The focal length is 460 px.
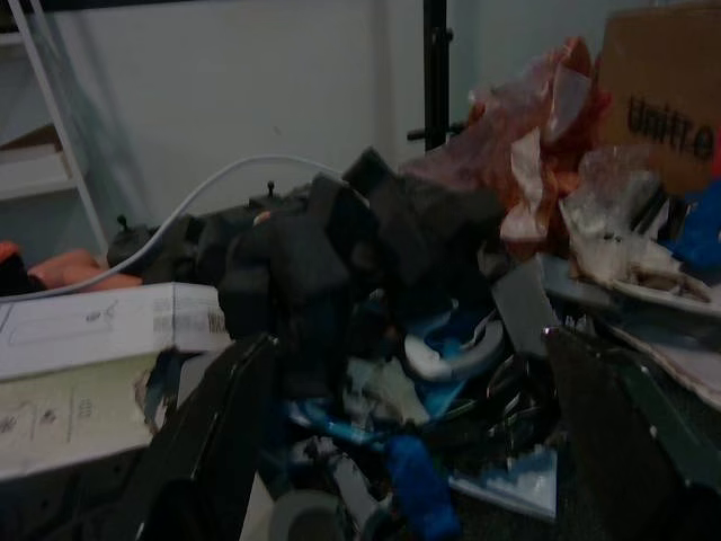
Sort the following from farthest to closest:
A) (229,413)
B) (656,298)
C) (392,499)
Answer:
(656,298), (392,499), (229,413)

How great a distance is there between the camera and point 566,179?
0.891 ft

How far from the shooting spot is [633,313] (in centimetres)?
24.9

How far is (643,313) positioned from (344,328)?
0.552 ft

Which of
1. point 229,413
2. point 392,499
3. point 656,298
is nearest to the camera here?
point 229,413

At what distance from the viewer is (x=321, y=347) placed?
19.0 centimetres

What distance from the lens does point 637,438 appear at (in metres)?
0.072

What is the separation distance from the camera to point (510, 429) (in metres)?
0.189

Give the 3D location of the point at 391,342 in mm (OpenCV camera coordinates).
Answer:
(12, 34, 216)

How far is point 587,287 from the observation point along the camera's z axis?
9.75 inches

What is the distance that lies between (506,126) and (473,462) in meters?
0.208

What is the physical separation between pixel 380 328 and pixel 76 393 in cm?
12.6

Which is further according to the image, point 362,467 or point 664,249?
point 664,249

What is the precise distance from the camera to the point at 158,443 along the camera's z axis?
0.072 m

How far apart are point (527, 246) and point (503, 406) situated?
0.096 m

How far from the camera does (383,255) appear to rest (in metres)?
0.224

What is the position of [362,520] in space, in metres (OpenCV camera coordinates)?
(-0.001, 0.086, 0.159)

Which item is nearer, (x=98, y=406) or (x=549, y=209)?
(x=98, y=406)

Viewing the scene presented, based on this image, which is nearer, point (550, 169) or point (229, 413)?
point (229, 413)

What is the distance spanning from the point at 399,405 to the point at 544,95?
20.8 centimetres

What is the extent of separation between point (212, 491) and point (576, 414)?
0.070 metres

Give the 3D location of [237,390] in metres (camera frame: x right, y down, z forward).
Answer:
(-0.023, 0.022, 0.082)

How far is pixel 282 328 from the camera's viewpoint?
193 mm
